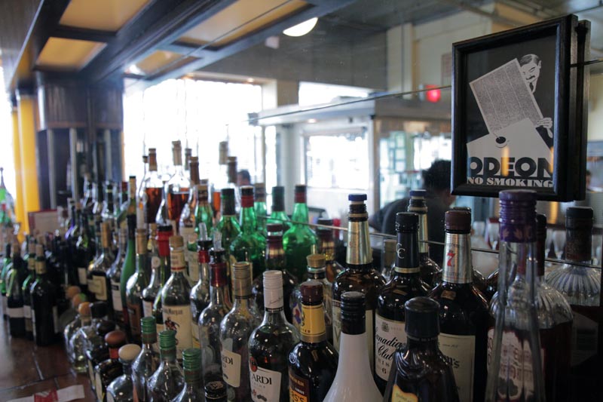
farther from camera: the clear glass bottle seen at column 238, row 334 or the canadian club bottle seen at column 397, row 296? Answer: The clear glass bottle.
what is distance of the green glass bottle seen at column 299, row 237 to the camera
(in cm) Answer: 145.7cm.
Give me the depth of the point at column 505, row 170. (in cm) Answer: 94.5cm.
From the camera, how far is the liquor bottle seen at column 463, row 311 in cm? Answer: 85.6cm.
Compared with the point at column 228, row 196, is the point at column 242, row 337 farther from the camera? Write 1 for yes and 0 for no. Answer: 0
